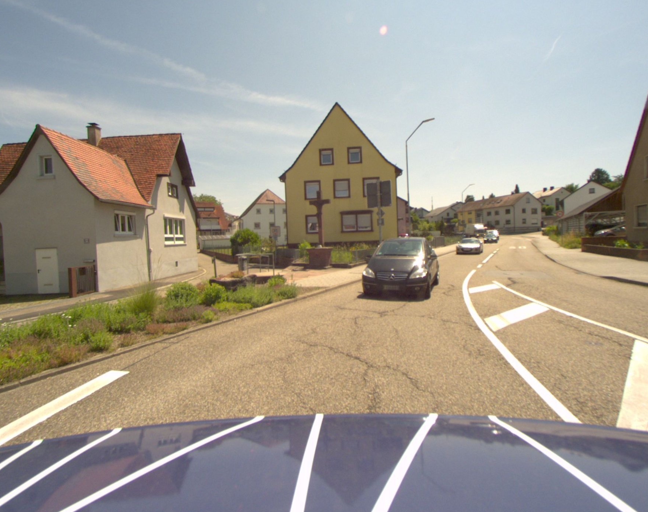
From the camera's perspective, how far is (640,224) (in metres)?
21.0

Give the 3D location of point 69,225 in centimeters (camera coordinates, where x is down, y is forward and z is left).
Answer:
(-136, 1453, 1114)

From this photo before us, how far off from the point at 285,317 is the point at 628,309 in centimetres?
788

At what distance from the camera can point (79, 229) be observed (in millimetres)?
14454

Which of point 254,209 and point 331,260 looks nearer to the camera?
point 331,260

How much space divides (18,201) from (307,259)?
539 inches

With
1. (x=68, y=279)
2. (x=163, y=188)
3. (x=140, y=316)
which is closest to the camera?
(x=140, y=316)

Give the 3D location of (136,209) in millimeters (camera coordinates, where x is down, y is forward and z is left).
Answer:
(-2410, 17334, 9781)

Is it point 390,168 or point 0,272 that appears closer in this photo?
point 0,272

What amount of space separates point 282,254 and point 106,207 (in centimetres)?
1384

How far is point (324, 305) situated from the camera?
8.64 metres

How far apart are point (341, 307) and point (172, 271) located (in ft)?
52.3

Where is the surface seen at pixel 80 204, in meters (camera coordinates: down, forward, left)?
(-2.24, 14.42, 10.57)

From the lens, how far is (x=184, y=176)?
2299 cm

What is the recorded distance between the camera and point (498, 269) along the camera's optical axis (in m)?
16.8

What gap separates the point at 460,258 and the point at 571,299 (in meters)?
14.8

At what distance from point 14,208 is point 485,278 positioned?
66.9 ft

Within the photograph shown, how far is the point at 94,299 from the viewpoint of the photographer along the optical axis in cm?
1358

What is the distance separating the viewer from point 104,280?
590 inches

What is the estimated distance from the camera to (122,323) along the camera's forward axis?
6.06 m

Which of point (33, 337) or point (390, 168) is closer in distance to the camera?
point (33, 337)

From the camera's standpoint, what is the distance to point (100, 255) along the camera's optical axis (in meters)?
14.7

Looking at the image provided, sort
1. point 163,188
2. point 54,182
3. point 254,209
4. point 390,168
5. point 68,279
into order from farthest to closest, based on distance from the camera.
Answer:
point 254,209, point 390,168, point 163,188, point 54,182, point 68,279
